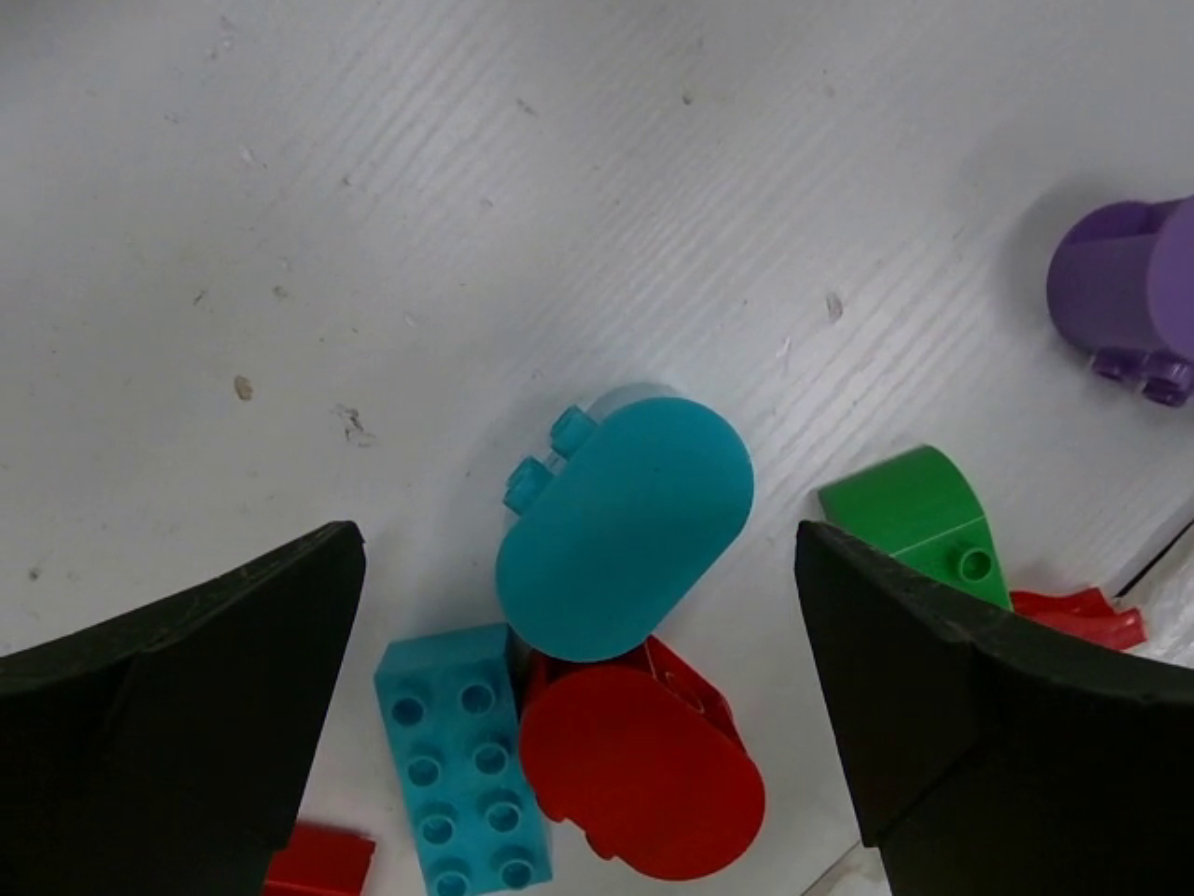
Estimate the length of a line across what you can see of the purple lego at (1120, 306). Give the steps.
True size ≈ 4.3 cm
Endpoints: (1120, 204), (1120, 381)
Apparent size = 381 - 204 = 177 px
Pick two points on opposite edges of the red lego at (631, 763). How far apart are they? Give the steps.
True size ≈ 4.9 cm
Endpoints: (529, 778), (743, 748)
Apparent size = sqrt((743 - 529)^2 + (778 - 748)^2) = 216 px
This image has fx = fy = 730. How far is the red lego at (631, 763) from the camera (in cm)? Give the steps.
Distance from the camera = focal length * true size / apparent size = 730 * 4.9 / 216 = 16.6 cm
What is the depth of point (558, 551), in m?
0.153
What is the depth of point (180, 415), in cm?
17.3
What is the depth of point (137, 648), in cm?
8.4
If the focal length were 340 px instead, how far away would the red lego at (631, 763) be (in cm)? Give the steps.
Distance from the camera = focal length * true size / apparent size = 340 * 4.9 / 216 = 7.7 cm
